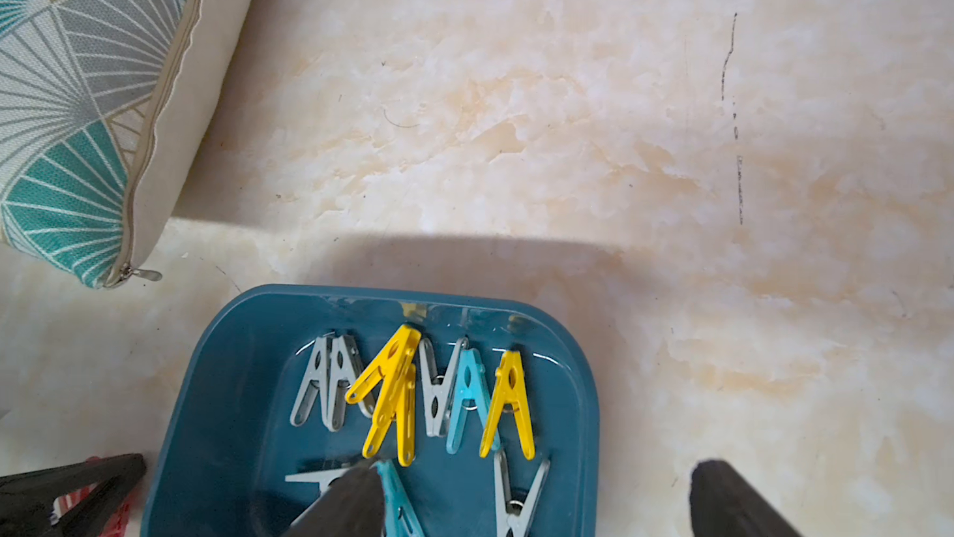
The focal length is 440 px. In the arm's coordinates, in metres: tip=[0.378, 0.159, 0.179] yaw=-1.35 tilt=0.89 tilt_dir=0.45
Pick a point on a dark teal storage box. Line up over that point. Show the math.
Dark teal storage box: pixel (224, 504)
Spot straight below the gripper: (594, 474)
Gap right in the picture: about -0.233 m
Gap up in the picture: about -0.023 m
Picture right, in the arm's axes = (cos(yaw), sin(yaw)) = (cos(-1.35), sin(-1.35)) = (0.219, -0.976)
Picture up, in the arm's axes = (-sin(yaw), cos(yaw)) = (0.976, 0.219)
Move = gap right * picture right + gap up * picture up = -0.233 * (0.219, -0.976) + (-0.023) * (0.976, 0.219) = (-0.073, 0.222) m
Goal = tip + move = (0.378, 0.159) + (-0.073, 0.222) = (0.305, 0.381) m
Length of the move = sqrt((-0.073)^2 + 0.222^2) = 0.234 m
Lined up already (within 0.02 m)? 0.234 >= 0.02, so no
